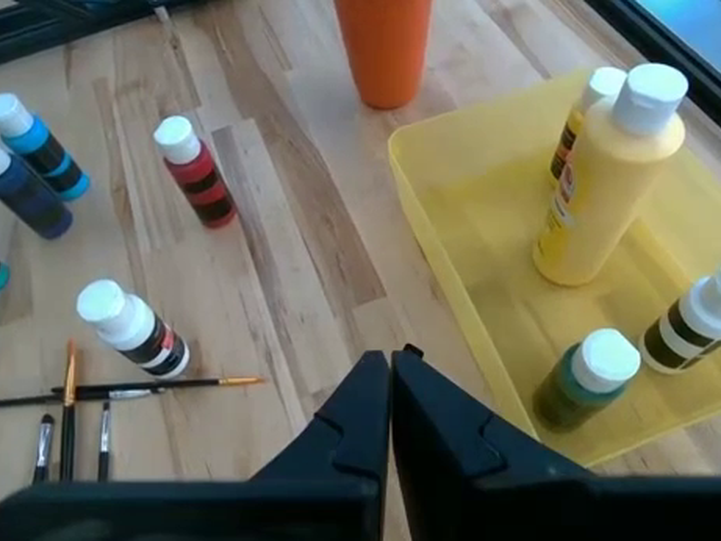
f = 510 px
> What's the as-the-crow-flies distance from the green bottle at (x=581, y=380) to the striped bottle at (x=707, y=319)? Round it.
~0.09 m
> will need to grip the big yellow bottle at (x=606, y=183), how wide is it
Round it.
Best guess: 0.05 m.
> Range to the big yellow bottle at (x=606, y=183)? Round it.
Roughly 0.27 m from the viewpoint.
